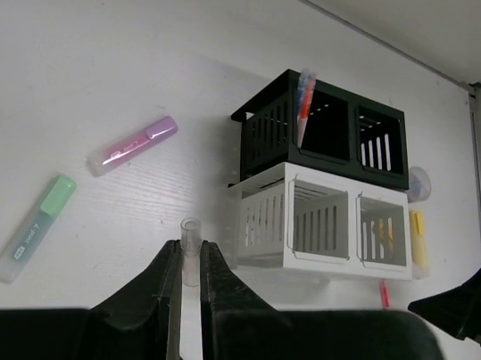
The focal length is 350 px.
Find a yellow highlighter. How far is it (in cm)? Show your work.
Position in the image: (420, 257)
Edges: (416, 211), (421, 277)
Span in pixels = √((421 - 416)² + (277 - 211)²) = 66 px
Real span ≈ 11.6 cm
Depth = focal length × real span / span in pixels = 350 × 11.6 / 66 = 61.5 cm
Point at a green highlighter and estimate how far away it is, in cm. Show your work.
Position in the image: (21, 247)
Edges: (0, 279), (68, 177)
Span in pixels = √((68 - 0)² + (279 - 177)²) = 123 px
Real span ≈ 12.0 cm
Depth = focal length × real span / span in pixels = 350 × 12.0 / 123 = 34.1 cm
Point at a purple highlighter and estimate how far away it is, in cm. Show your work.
Position in the image: (104, 159)
Edges: (92, 167), (173, 121)
Span in pixels = √((173 - 92)² + (167 - 121)²) = 93 px
Real span ≈ 11.4 cm
Depth = focal length × real span / span in pixels = 350 × 11.4 / 93 = 42.9 cm
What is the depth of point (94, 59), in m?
0.42
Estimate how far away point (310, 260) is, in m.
0.34
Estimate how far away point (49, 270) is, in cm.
36.0
